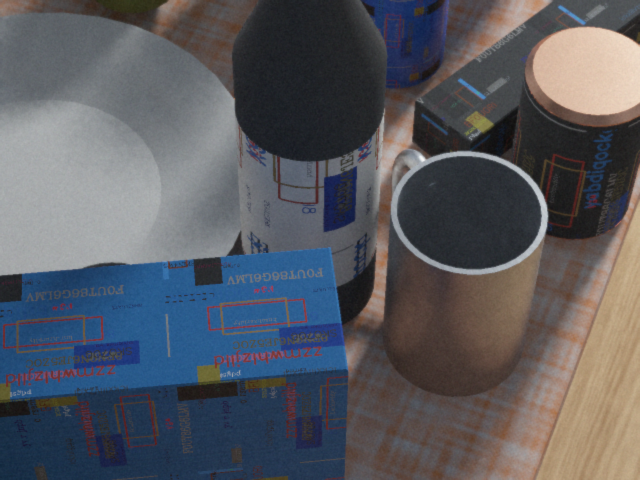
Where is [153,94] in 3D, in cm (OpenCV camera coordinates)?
(-10.4, -9.1, 100.3)

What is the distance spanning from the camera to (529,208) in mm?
840

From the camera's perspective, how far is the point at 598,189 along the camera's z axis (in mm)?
909

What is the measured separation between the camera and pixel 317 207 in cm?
82.0

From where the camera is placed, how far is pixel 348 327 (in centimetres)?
91.2

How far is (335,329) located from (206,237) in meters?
0.29

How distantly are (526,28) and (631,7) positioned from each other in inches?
2.77

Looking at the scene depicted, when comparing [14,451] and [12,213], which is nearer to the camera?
[14,451]

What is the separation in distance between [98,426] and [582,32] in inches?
15.61

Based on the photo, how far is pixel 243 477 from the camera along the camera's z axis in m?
0.69

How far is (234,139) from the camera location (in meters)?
0.97

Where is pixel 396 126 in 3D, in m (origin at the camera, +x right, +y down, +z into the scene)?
(0.048, -0.071, 1.004)

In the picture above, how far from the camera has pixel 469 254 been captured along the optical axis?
2.975 feet

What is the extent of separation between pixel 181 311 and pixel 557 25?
440 millimetres

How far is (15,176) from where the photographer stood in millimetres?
973

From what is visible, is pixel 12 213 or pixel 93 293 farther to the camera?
pixel 12 213

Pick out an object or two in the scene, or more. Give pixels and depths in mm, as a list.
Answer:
- mug (456, 307): 817 mm

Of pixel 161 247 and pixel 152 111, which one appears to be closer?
pixel 161 247
